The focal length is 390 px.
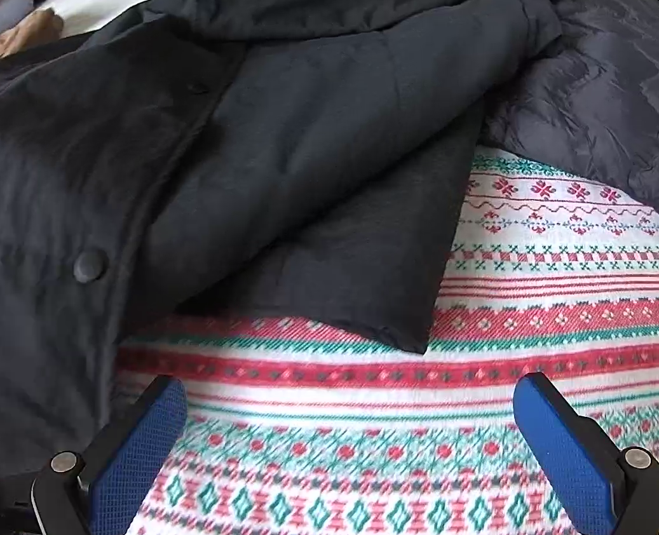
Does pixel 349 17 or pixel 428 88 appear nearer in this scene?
pixel 428 88

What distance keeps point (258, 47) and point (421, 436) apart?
0.937 ft

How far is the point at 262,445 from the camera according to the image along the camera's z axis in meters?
0.164

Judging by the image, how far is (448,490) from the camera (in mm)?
143

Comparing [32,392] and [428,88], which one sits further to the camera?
[428,88]

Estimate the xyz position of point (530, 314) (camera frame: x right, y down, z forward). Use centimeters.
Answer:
(10.0, 2.4, 18.0)

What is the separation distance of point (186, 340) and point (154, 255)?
0.201 feet

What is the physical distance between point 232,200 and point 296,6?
0.677ft

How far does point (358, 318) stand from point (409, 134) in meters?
0.095

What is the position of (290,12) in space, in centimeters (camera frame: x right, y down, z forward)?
(-3.4, -20.0, 26.4)

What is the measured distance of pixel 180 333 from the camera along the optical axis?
196mm

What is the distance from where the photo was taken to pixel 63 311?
13.7cm

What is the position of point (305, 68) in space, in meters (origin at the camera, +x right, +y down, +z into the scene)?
(-0.016, -0.122, 0.221)

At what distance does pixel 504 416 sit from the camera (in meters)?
0.155

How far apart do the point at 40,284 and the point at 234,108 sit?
0.140 metres

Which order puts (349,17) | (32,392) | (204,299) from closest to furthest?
(32,392)
(204,299)
(349,17)

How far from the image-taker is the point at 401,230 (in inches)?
6.71

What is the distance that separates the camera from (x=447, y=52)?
0.694ft

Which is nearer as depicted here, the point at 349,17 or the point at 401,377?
the point at 401,377

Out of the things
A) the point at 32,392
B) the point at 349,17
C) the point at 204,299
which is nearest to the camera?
the point at 32,392

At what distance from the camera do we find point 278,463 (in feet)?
0.518

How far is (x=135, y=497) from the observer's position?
0.240 feet

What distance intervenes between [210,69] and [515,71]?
210mm
